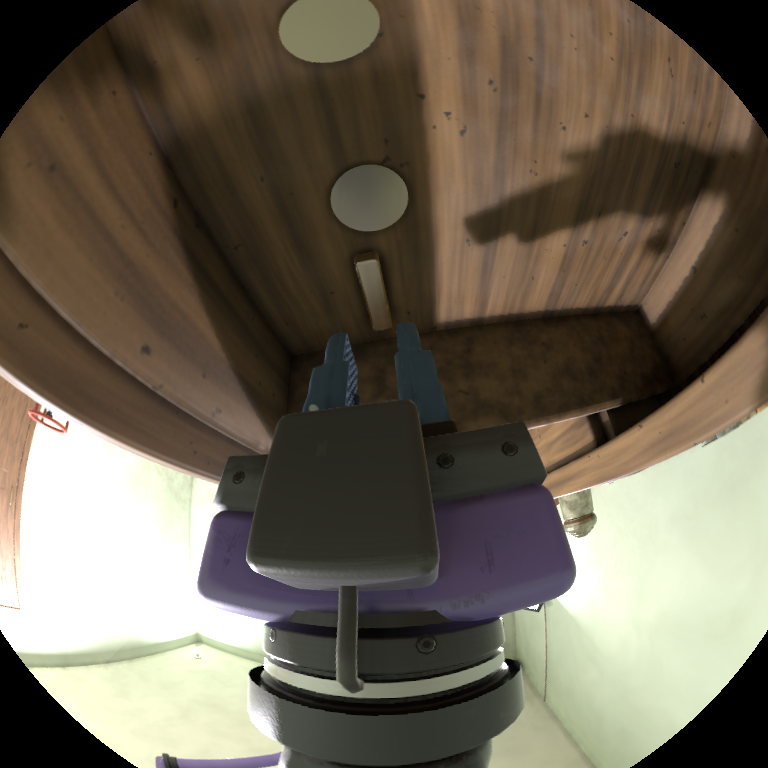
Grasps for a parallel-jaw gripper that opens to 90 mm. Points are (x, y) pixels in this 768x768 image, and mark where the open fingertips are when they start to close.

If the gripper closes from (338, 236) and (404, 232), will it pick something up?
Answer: No

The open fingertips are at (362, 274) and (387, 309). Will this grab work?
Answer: No

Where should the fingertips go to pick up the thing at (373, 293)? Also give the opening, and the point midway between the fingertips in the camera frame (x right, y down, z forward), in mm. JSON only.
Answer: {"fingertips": [[351, 294], [398, 286]], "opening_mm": 40, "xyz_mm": [-8, -78, 220]}

